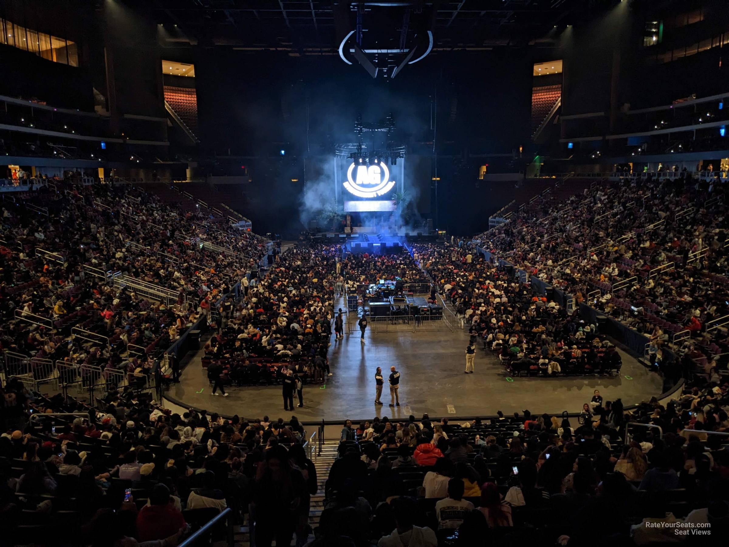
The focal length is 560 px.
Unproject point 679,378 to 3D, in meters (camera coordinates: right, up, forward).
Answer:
(8.02, -2.68, 14.21)

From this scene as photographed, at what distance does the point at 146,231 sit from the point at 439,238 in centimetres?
2148

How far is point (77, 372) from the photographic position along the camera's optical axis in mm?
13414

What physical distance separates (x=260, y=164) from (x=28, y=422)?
129ft

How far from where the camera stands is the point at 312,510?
22.3 feet

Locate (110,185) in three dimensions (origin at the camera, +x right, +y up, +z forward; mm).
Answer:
(-14238, 4905, 31188)

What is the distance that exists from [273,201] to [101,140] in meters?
13.9

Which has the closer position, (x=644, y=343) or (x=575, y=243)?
(x=644, y=343)

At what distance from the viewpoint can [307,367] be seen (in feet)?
49.6

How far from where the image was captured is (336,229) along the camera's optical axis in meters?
44.5

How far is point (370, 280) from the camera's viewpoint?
87.8 ft

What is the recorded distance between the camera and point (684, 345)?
49.3 ft

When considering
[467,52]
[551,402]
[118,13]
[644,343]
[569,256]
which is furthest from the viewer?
[467,52]

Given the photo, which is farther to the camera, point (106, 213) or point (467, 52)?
point (467, 52)

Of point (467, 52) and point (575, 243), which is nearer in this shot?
point (575, 243)

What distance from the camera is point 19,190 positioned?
2466cm

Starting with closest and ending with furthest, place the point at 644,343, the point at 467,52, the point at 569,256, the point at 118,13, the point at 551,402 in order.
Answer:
1. the point at 551,402
2. the point at 644,343
3. the point at 569,256
4. the point at 118,13
5. the point at 467,52

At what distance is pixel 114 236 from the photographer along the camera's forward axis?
2402cm

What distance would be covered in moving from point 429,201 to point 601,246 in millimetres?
21494

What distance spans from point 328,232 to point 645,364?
31.0 meters

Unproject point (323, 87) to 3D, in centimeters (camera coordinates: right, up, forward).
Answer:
(-326, 1495, 4484)

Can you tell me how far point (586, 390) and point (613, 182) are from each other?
2448cm

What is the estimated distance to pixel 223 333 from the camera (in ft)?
57.6
